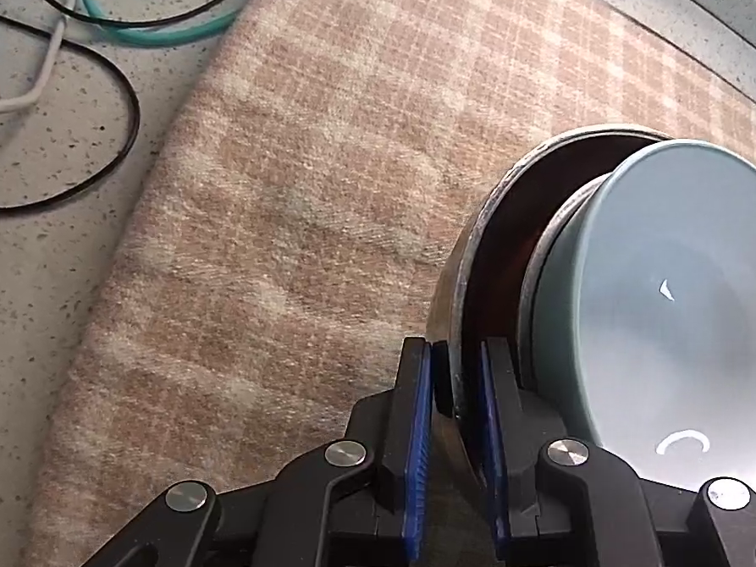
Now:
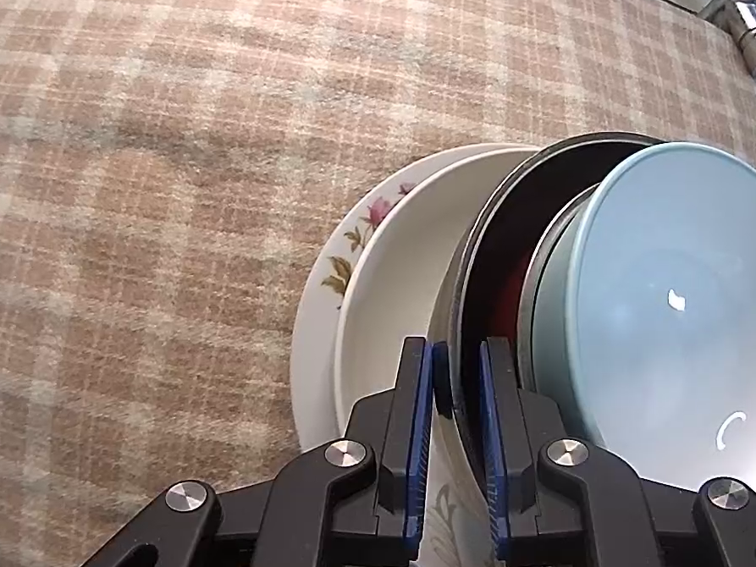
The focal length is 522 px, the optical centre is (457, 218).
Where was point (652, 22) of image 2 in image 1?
out of view
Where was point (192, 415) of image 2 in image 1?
hidden
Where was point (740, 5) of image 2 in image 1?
out of view
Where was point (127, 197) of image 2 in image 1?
hidden
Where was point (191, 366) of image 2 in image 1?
hidden
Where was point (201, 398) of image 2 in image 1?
hidden
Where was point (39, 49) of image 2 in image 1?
[406, 139]
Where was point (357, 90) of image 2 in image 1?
hidden
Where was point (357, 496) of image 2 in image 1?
on the gripper
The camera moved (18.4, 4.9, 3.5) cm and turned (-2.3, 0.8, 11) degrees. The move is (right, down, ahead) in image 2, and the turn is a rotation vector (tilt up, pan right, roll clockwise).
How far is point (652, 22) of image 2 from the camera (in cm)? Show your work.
Same point in image 1: out of view, so can't triangulate
Depth by eye ≈ 35.9 cm
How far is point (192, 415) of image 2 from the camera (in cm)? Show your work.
Same point in image 1: hidden, so can't triangulate
Depth by eye ≈ 17.4 cm
